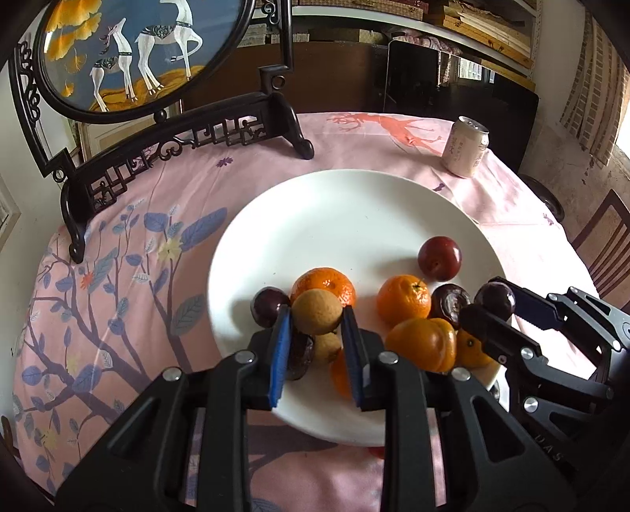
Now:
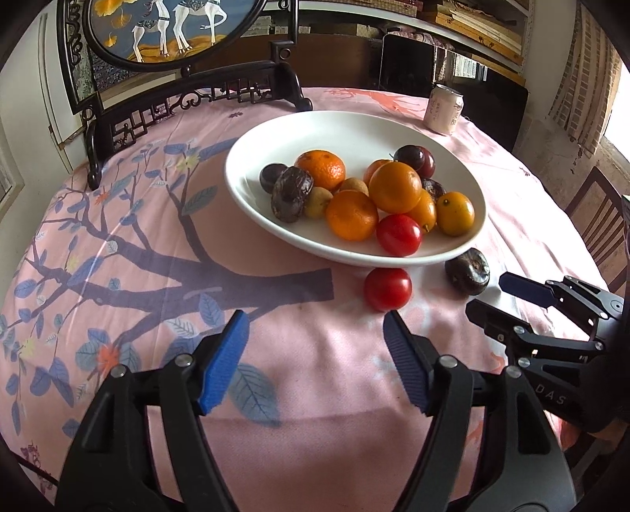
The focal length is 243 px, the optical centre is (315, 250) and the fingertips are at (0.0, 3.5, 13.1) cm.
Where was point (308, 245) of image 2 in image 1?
[308, 431]
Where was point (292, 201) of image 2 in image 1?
[292, 370]
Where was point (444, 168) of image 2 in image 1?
[469, 252]
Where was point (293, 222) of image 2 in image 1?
[296, 380]
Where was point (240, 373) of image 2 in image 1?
[255, 504]
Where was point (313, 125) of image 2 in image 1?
[316, 193]
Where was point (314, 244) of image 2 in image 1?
[315, 430]
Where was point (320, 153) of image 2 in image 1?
[323, 278]
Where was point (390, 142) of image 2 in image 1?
[408, 213]
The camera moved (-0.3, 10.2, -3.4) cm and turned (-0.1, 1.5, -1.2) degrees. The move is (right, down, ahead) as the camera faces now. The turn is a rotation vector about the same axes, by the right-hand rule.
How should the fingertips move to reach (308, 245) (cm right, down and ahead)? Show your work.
Match in image 1: (308, 431)
Lens distortion: too large to triangulate
Estimated depth: about 13.9 cm
Right of the camera = (x - centre x) * depth / focal length = (308 - 315) * 13.9 / 243 = -0.4 cm
Down from the camera = (y - centre y) * depth / focal length = (245 - 250) * 13.9 / 243 = -0.3 cm
Offset = (right, down, depth) - fingertips = (-0.4, -0.3, 13.9) - (0.0, 3.5, 13.1) = (-0.4, -3.8, 0.8) cm
Would closing now pinch that exact spot? no
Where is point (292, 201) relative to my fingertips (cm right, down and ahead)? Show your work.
Match in image 1: (292, 370)
Lens distortion: small
With the camera's turn undone = (292, 370) rotated by (0.1, -1.5, 1.2) degrees = (283, 369)
Shift in y = 369 - 201 = 168 px
Pixels from centre = 369 - 250 = 119 px
Depth = (focal length * move down - pixels from centre * move ahead) / shift = (243 * 10.2 - 119 * (-3.4)) / 168 = (2478.6 - (-404.6)) / 168 = 2883.2 / 168 = 17.2 cm
Right of the camera = (x - centre x) * depth / focal length = (292 - 315) * 17.2 / 243 = -1.6 cm
Down from the camera = (y - centre y) * depth / focal length = (201 - 250) * 17.2 / 243 = -3.5 cm
Offset = (right, down, depth) - fingertips = (-1.6, -3.5, 17.2) - (0.0, 3.5, 13.1) = (-1.6, -7.0, 4.1) cm
Would closing now pinch that exact spot? no
